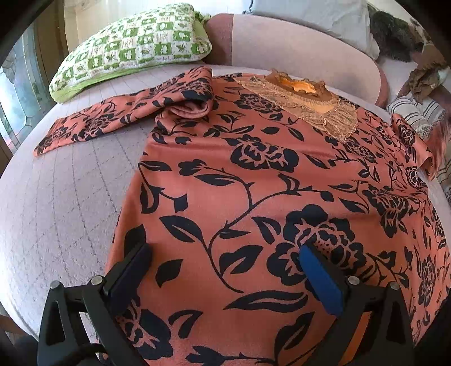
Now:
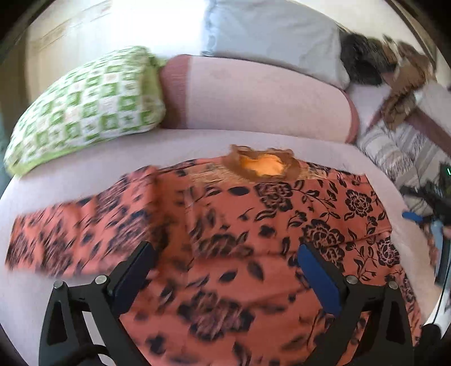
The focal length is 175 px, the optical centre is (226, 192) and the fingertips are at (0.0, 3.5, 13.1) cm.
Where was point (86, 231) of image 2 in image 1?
[138, 103]
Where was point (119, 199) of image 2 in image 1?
[177, 81]
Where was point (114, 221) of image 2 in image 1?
[172, 89]
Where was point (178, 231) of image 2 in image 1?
[226, 103]
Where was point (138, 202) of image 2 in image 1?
[197, 76]
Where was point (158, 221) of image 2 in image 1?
[211, 90]
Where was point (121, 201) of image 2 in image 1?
[179, 81]
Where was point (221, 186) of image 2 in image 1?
[263, 89]
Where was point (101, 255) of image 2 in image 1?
[153, 106]
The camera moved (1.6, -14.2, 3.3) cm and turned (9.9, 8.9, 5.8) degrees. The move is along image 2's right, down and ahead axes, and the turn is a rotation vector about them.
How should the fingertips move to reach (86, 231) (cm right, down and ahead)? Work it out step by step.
In image 1: (138, 103)
Lens distortion: too large to triangulate
Depth by eye: about 18.2 cm
Right of the camera: about -19.6 cm
Down from the camera: about 5.5 cm
Offset = (right, down, depth) - fingertips = (-19.6, 5.5, 18.2) - (0.0, 3.5, 13.1) = (-19.6, 2.0, 5.1) cm
Would closing now pinch that exact spot? no
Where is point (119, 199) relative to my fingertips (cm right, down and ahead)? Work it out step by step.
In image 1: (177, 81)
Lens distortion: too large to triangulate
Depth by eye: about 22.1 cm
Right of the camera: about -15.6 cm
Down from the camera: about 1.0 cm
Offset = (right, down, depth) - fingertips = (-15.6, 1.0, 22.1) - (0.0, 3.5, 13.1) = (-15.6, -2.5, 9.0) cm
Would closing now pinch that exact spot? no
